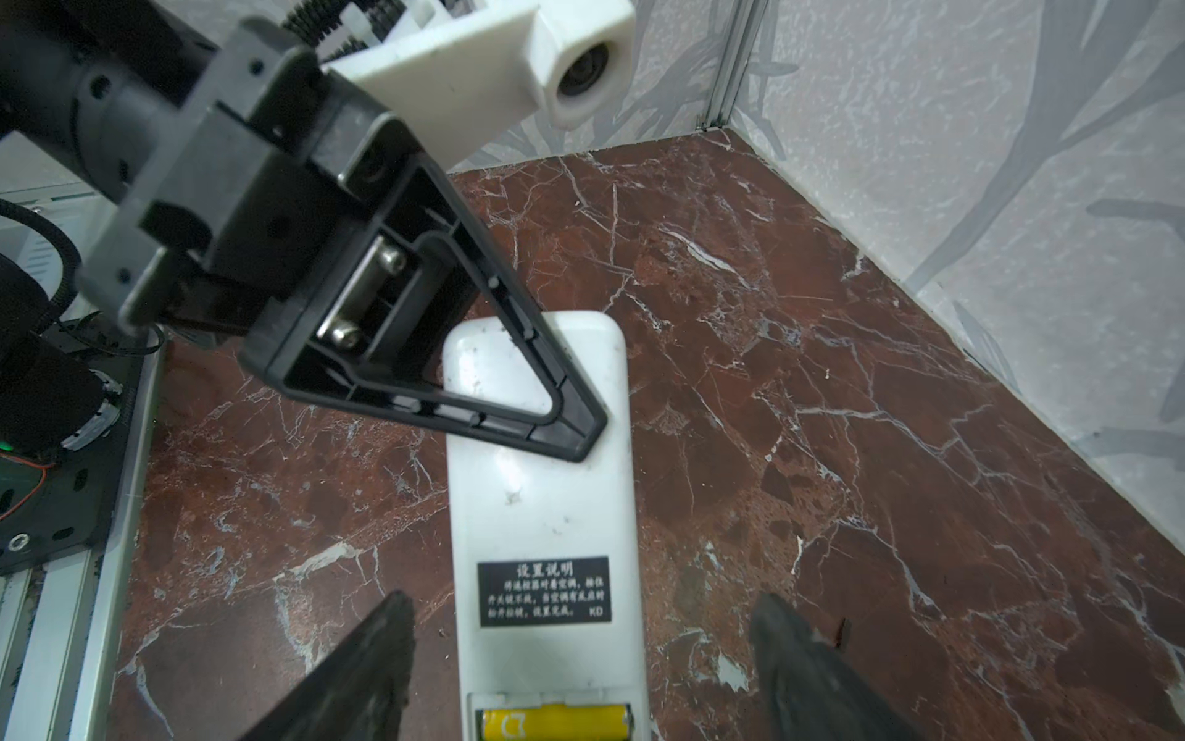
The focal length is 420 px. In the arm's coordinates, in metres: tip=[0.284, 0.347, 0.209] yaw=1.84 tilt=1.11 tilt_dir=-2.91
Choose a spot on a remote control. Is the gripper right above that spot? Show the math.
Remote control: at (539, 506)
Going straight down, the gripper lands at: (566, 629)
Error right in the picture ≈ -0.008 m
Error up in the picture ≈ 0.026 m
Picture right, in the arm's axes = (cos(yaw), sin(yaw)) = (cos(1.84), sin(1.84)) = (-0.266, 0.964)
Picture up, in the arm's axes = (-sin(yaw), cos(yaw)) = (-0.964, -0.266)
Move = error right × picture right + error up × picture up = -0.008 × (-0.266, 0.964) + 0.026 × (-0.964, -0.266) = (-0.023, -0.015) m
New position = tip + move = (0.284, 0.347) + (-0.023, -0.015) = (0.261, 0.332) m
Length of the move = √((-0.023)² + (-0.015)²) = 0.027 m
Lined up (within 0.02 m)? 0.027 ≥ 0.02, so no
